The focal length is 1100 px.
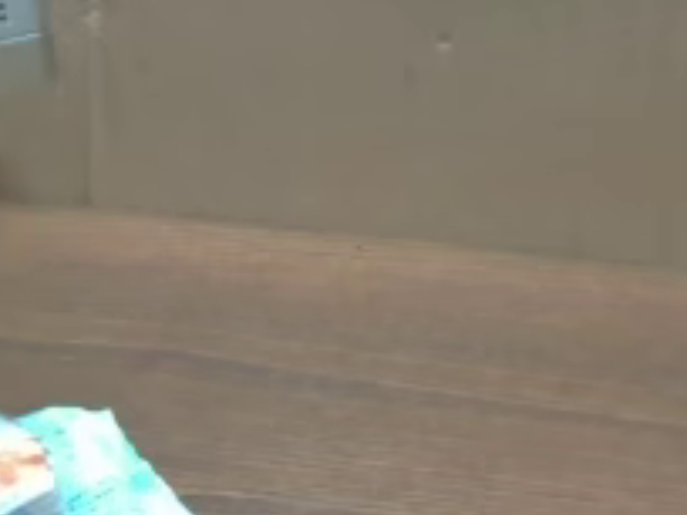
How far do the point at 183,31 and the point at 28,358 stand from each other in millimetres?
212

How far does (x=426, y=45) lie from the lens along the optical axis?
0.59 meters

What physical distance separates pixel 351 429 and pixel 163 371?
0.296ft

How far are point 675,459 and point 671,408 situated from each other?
0.04 metres

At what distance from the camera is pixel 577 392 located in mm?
505

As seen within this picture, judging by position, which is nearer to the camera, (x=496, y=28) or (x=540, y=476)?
(x=540, y=476)

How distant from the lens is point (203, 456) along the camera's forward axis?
0.43 meters

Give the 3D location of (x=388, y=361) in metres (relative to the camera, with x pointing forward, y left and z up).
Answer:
(0.513, -0.020, -0.049)

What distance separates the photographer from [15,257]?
57.2 cm

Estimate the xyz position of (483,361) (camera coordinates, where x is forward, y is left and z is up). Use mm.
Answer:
(522, -65, -49)

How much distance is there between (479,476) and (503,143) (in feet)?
0.77

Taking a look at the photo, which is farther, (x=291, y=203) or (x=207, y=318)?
(x=291, y=203)

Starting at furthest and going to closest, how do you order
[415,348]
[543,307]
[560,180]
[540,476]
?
[560,180] > [543,307] > [415,348] > [540,476]

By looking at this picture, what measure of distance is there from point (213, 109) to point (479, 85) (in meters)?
0.15

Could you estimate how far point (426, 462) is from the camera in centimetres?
44.2

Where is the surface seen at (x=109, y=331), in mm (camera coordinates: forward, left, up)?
(510, 111, -35)

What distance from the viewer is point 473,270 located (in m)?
0.61

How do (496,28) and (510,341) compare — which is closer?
(510,341)

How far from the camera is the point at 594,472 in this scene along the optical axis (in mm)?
447

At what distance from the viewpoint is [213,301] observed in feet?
1.80

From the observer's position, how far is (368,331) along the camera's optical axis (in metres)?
0.54

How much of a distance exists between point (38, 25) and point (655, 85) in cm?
46.3

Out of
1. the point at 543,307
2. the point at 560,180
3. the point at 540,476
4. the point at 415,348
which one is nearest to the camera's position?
the point at 540,476
